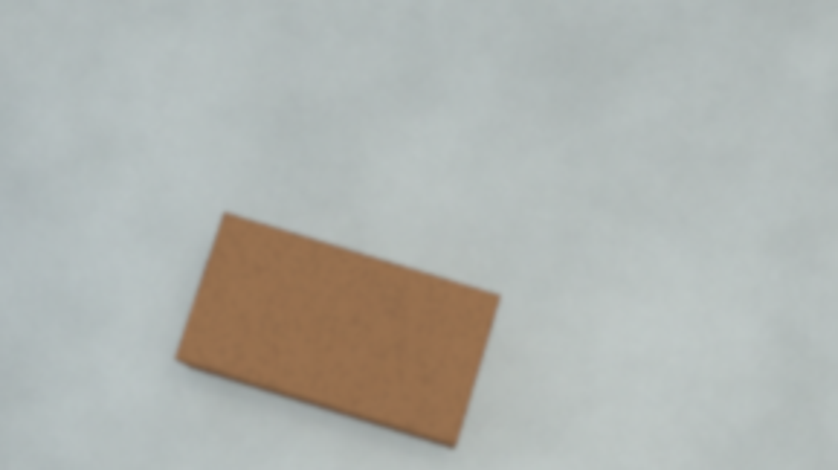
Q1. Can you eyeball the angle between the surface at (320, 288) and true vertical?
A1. 90 deg.

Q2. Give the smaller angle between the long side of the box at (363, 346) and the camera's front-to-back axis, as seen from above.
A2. 73 deg.

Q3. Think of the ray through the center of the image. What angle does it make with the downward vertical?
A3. 11 deg.

